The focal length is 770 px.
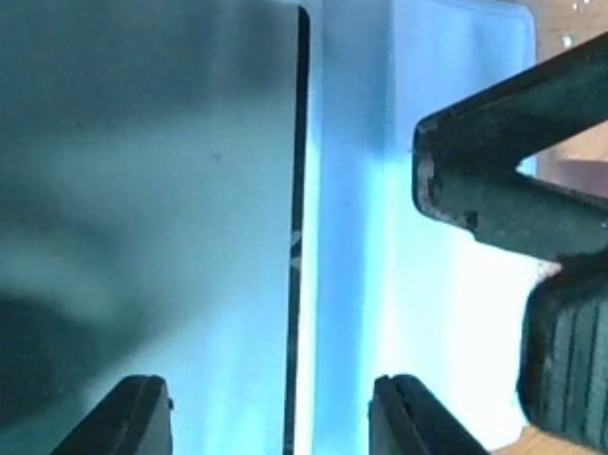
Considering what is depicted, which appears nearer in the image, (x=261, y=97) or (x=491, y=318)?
(x=261, y=97)

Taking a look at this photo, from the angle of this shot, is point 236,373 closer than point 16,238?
No

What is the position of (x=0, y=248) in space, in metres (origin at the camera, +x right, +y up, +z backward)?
(-0.039, -0.003, -0.097)

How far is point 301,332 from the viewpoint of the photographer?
13.1 centimetres

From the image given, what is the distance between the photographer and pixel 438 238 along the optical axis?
0.491 feet

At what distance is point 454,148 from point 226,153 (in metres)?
0.034

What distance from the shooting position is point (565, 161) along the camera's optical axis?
0.193 m

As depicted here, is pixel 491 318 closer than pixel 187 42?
No

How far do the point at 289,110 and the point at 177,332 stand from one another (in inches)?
1.52

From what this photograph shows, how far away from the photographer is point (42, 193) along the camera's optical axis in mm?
99

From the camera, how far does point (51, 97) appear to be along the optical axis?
0.318 feet

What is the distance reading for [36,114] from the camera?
0.096 meters

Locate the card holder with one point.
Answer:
(401, 163)

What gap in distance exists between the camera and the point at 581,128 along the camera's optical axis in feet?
0.378

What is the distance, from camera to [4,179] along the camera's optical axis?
0.096 metres

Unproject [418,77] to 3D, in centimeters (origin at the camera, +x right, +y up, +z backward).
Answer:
(2.1, 2.8, -14.1)
